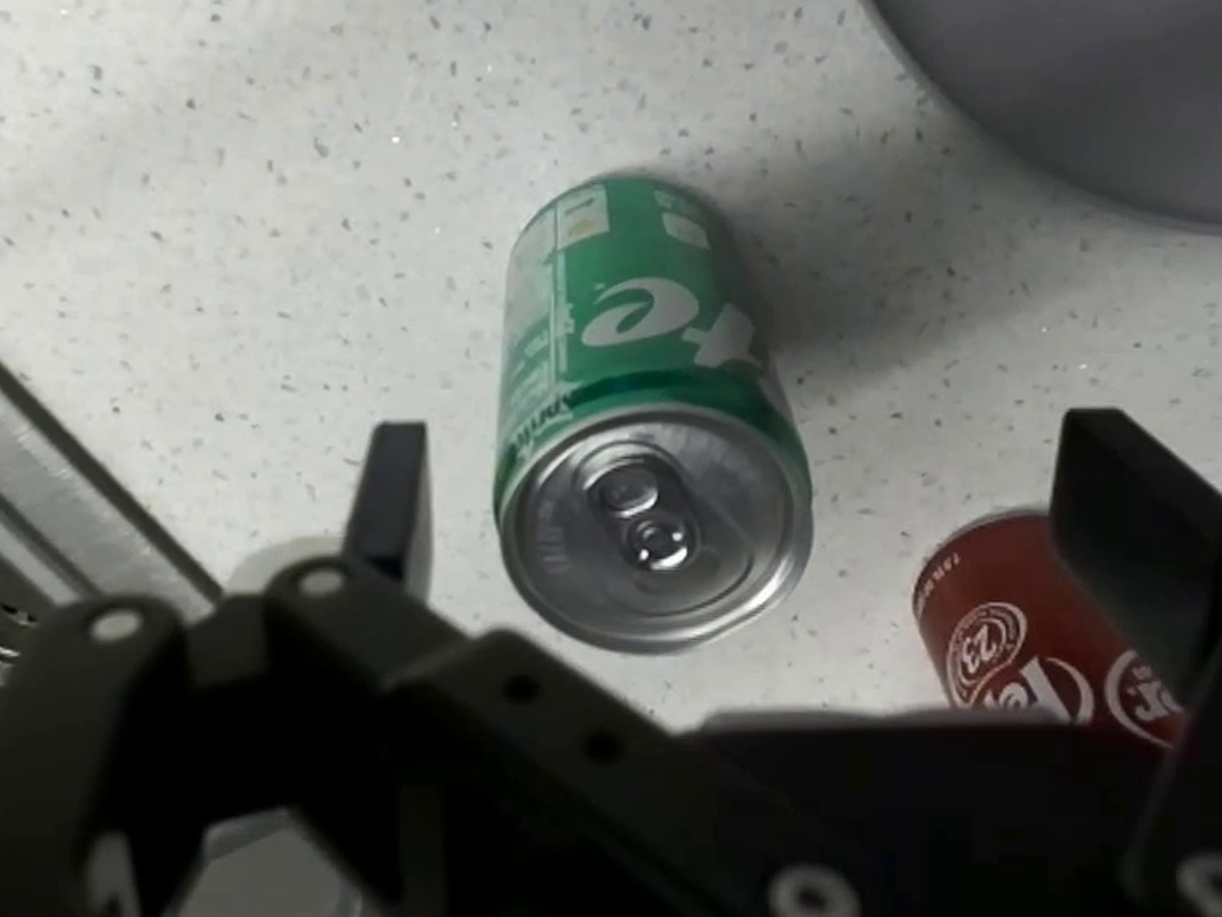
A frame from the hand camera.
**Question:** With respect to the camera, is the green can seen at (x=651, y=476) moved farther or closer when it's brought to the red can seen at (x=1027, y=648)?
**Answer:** Farther

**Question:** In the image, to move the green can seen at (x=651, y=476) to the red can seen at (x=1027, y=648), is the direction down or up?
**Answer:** Down

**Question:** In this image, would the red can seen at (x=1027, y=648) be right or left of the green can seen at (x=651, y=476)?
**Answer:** Right

